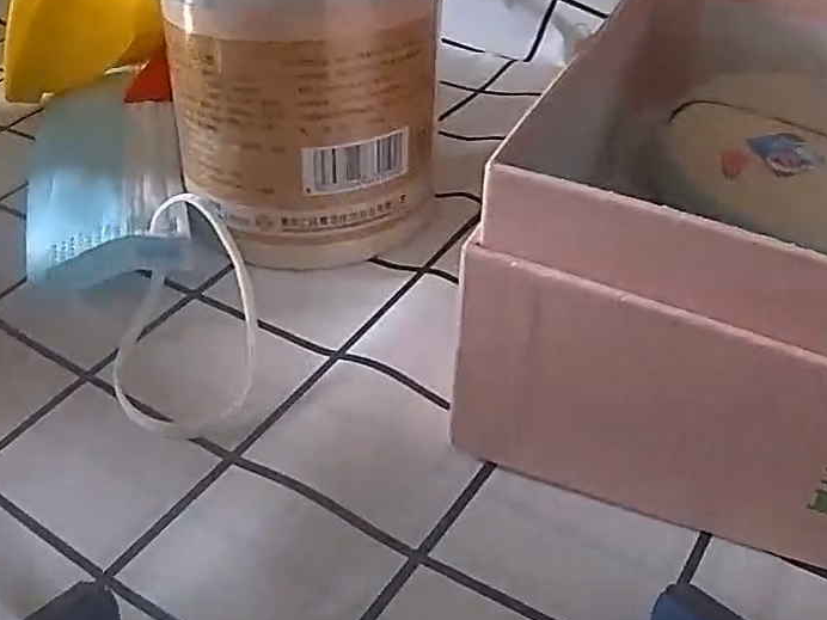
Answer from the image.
Input: What horizontal direction, left or right, takes the pink box at x=659, y=361 to the tan label in this picture?
Output: left
Input: In the image, is the tan label down or up with respect to the pink box at x=659, y=361?
Output: up
Input: Check this for me: is the tan label narrower than 0.026 m?
Output: no
